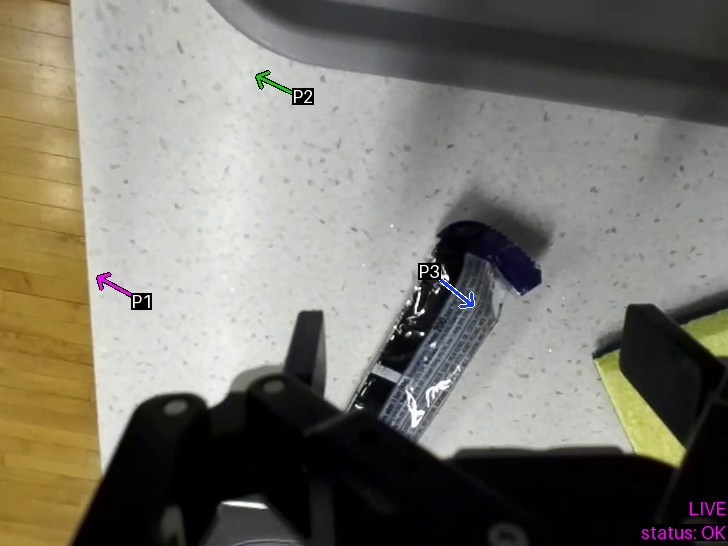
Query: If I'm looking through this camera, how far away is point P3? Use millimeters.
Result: Estimated at 228 mm.
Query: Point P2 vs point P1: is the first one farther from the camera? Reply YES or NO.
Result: NO
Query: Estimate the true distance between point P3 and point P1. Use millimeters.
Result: That's roughly 169 mm.
